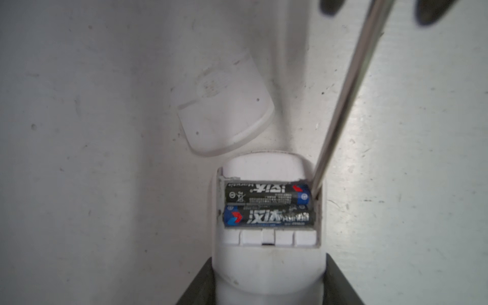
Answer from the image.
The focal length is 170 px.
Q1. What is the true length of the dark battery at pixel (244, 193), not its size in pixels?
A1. I'd put the dark battery at pixel (244, 193) at 3.8 cm.

